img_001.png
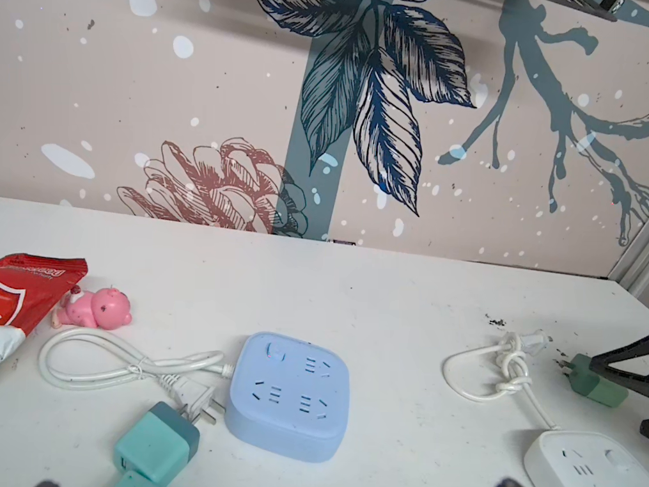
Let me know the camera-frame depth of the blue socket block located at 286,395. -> About 34.4 cm.
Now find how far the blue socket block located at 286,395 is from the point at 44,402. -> It's about 18.7 cm.
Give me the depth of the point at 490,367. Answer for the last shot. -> It's about 51.1 cm away.
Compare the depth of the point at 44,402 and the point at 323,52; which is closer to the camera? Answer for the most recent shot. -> Pretty sure it's the point at 44,402.
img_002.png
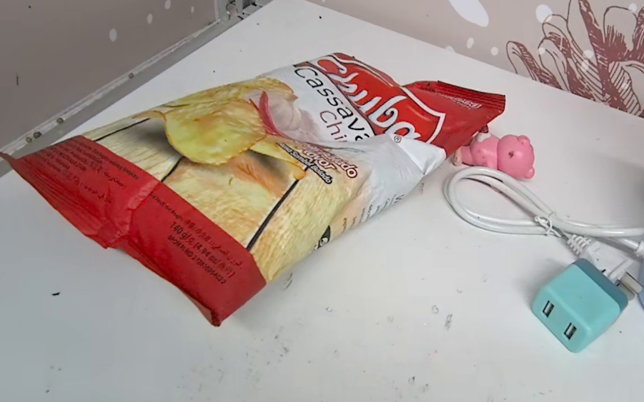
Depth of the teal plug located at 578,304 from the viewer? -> Approximately 26.4 cm.
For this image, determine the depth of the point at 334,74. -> Depth: 41.0 cm.
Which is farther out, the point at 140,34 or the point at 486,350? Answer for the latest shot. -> I think the point at 140,34.
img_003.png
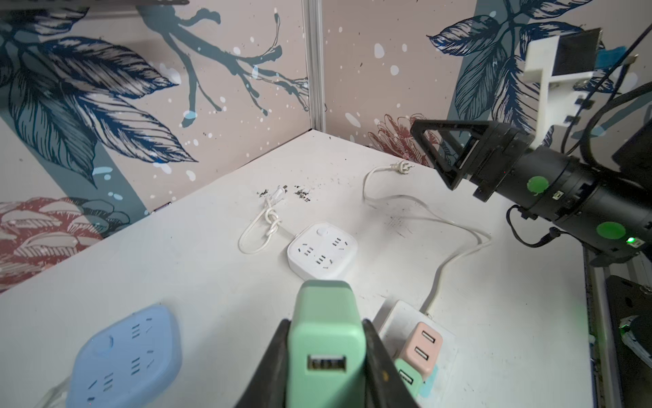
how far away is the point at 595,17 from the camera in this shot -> I'd estimate 35.9 cm.
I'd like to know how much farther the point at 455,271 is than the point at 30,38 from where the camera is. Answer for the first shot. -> Around 23.3 cm deeper.
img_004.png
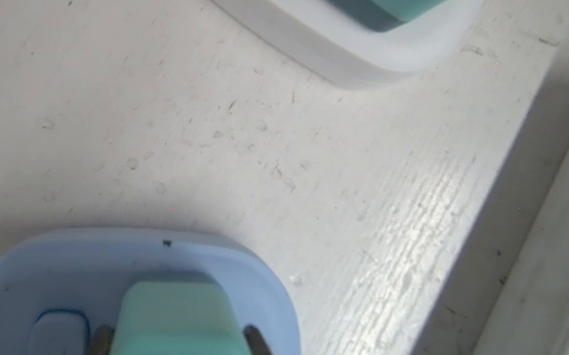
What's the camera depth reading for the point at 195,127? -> That's 14.9 cm.
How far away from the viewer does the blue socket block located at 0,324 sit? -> I'd say 10.4 cm.
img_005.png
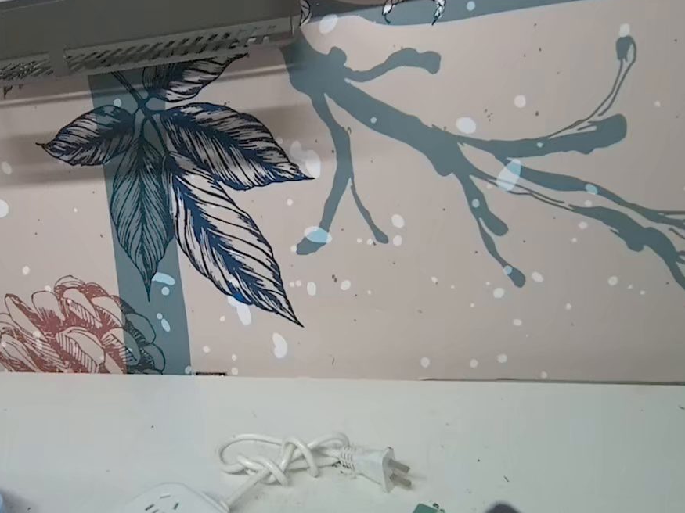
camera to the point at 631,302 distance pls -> 62.3 cm.
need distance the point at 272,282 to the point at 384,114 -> roughly 21.7 cm
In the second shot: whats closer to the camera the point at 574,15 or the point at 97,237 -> That's the point at 97,237.
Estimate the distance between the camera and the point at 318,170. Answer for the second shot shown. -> Roughly 28.6 cm from the viewpoint.
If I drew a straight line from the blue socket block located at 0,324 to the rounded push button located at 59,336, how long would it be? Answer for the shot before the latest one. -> Approximately 1.7 cm.
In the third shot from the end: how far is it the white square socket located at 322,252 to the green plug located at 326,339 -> 29.6 cm or so.
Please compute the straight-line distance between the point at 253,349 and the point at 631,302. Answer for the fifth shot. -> About 39.6 cm apart.
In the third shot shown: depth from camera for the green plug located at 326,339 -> Close to 7.3 cm.
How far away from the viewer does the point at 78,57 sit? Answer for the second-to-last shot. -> 13.6 cm or so.
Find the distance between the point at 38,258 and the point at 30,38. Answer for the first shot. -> Somewhere around 25.5 cm.
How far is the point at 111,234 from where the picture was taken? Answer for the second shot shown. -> I'd say 28.2 cm.
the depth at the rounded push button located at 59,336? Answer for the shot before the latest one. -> Roughly 10.9 cm from the viewpoint.
